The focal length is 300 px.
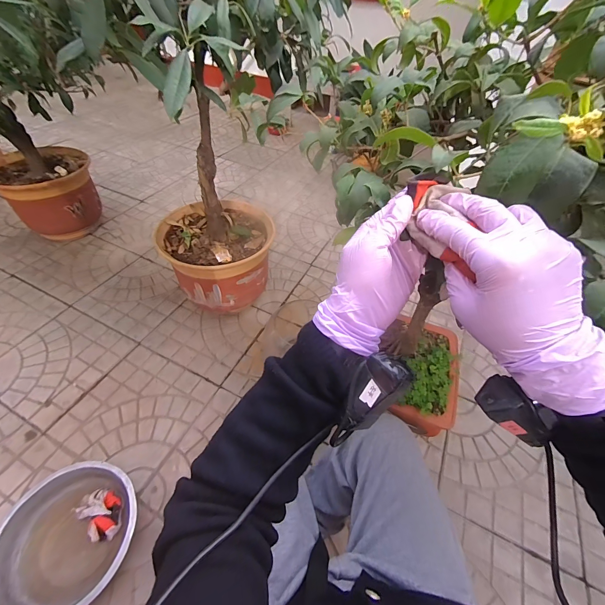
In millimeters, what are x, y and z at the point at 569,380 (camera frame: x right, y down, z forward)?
(180, 53, 204)

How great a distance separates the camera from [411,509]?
21.88 inches

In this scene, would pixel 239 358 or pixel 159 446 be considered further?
pixel 239 358

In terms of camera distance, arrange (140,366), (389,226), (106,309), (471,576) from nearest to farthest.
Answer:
(389,226), (471,576), (140,366), (106,309)

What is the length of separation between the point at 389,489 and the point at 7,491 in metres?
1.292

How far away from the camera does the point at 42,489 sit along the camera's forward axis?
37.20 inches

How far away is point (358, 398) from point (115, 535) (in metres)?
1.080

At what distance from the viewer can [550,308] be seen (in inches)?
7.89

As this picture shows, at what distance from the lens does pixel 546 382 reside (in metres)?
0.211

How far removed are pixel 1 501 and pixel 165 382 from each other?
2.062 feet

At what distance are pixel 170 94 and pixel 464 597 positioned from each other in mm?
920

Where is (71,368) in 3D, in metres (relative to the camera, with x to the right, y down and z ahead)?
(-0.974, 0.279, 1.277)

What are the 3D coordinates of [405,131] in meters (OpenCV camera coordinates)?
(0.096, -0.161, 0.284)

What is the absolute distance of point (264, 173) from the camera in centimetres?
240.6

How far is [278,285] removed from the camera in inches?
61.79

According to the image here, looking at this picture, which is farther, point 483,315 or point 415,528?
point 415,528

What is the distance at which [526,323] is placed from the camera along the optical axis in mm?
203

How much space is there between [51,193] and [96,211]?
0.305 meters

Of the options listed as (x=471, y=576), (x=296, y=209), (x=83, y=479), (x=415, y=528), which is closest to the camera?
(x=415, y=528)

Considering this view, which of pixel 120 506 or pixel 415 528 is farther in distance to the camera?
pixel 120 506

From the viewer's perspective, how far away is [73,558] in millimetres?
949

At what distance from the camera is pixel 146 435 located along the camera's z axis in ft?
3.568

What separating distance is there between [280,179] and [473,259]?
235.7 centimetres
